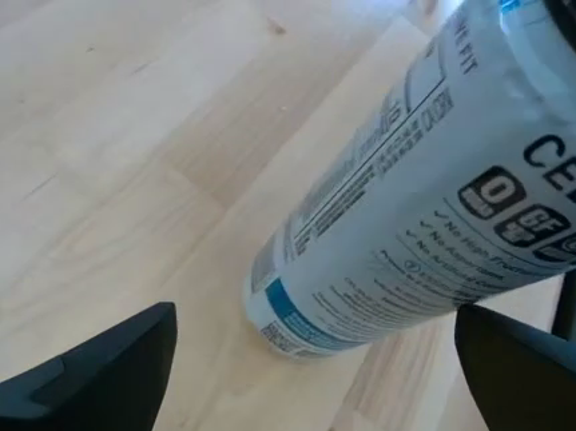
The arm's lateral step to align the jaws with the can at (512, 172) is 3.1 cm right.
